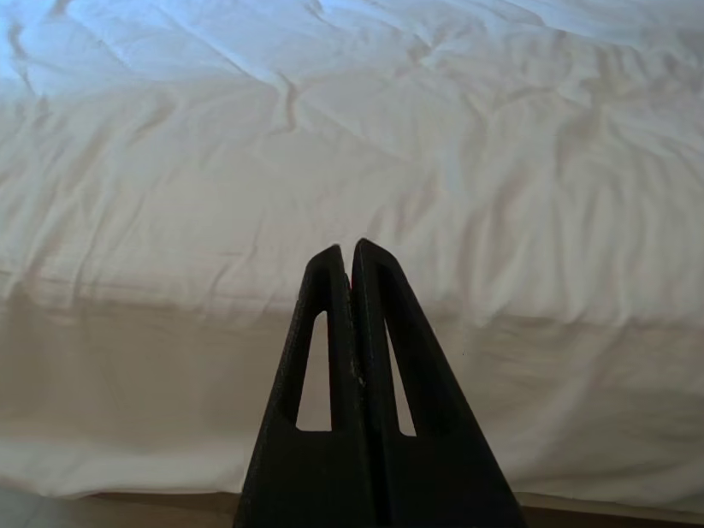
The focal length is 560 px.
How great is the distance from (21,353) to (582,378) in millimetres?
462

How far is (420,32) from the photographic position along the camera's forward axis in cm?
72.0

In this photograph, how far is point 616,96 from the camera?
1.952ft

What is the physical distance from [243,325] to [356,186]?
0.487 ft

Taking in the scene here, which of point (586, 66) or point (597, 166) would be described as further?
point (586, 66)

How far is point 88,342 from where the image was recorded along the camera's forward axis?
1.466 feet

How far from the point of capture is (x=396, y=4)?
0.79 metres

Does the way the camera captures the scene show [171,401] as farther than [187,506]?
No

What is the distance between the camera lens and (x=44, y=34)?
687 millimetres

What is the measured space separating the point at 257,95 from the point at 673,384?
454mm

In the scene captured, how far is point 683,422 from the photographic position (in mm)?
453

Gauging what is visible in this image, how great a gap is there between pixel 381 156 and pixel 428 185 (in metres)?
0.06

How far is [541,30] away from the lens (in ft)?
2.39

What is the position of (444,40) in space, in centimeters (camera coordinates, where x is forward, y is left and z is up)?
(70.1, -10.8, 26.9)

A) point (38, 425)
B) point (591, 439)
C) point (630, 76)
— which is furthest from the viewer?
point (630, 76)

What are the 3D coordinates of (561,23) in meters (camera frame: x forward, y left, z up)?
(0.745, -0.260, 0.303)

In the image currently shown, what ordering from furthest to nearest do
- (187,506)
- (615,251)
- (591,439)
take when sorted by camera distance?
(187,506)
(591,439)
(615,251)

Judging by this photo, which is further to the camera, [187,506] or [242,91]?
[187,506]

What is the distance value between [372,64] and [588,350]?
397 millimetres

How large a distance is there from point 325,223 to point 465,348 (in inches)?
5.59

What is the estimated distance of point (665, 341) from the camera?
0.42 metres

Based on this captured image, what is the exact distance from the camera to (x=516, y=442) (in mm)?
467

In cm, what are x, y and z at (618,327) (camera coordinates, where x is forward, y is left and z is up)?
(41.1, -18.5, -4.5)
